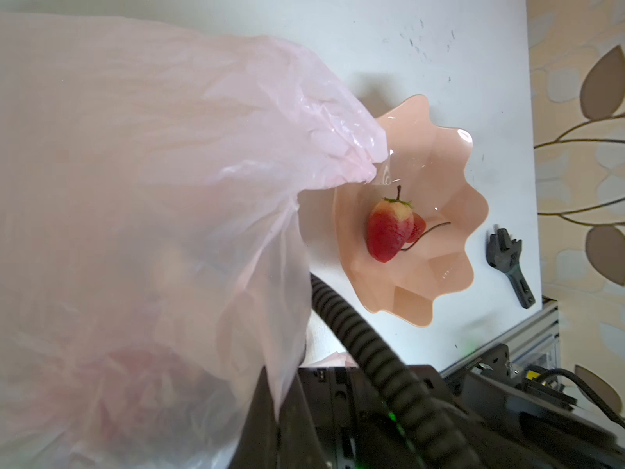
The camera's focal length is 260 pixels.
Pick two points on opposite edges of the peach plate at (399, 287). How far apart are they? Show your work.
Actual size: about 23.1 cm
Edges: (387, 311), (429, 119)
Size in the image = sqrt((429 - 387)^2 + (311 - 119)^2) = 197 px
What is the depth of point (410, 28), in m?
0.38
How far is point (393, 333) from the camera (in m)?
0.38
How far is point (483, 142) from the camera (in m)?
0.45
